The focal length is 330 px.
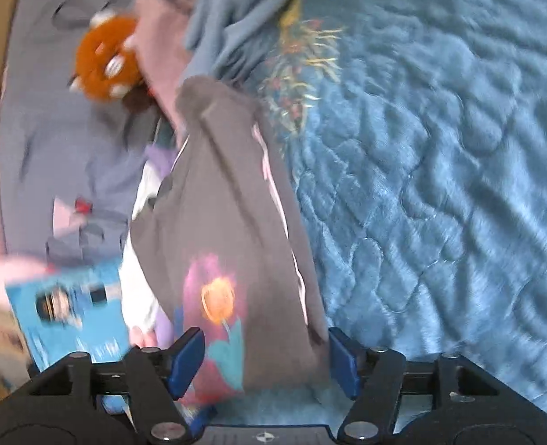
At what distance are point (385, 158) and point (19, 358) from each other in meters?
1.537

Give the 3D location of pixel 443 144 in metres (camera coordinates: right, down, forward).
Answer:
(0.064, -0.031, 0.109)

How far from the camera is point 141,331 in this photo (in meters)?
0.458

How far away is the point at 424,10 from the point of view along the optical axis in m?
0.113

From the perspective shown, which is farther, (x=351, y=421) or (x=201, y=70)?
(x=201, y=70)

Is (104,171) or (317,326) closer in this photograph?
(317,326)

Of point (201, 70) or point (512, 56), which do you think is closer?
point (512, 56)

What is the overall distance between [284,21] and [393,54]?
0.442 ft

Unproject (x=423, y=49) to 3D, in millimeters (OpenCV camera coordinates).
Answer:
(64, -76, 116)

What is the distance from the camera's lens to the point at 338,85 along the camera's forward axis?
0.541 ft

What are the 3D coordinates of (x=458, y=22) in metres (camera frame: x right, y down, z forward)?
(0.075, -0.084, 0.099)

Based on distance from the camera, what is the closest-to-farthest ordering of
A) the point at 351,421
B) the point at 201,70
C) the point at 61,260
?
the point at 351,421 < the point at 201,70 < the point at 61,260

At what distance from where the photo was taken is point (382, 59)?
5.41 inches

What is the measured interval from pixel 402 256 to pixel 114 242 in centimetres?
75.5

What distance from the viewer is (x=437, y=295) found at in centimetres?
10.6

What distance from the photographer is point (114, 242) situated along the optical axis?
2.410ft

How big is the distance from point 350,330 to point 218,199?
102 millimetres

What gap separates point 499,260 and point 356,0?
0.520 feet

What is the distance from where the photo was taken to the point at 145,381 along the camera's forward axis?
0.225 ft

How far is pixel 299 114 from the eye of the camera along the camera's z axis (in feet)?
0.635

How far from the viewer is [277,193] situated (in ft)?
0.578

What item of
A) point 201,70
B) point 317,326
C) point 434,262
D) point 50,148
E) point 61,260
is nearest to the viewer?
point 434,262

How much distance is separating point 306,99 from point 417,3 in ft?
0.301
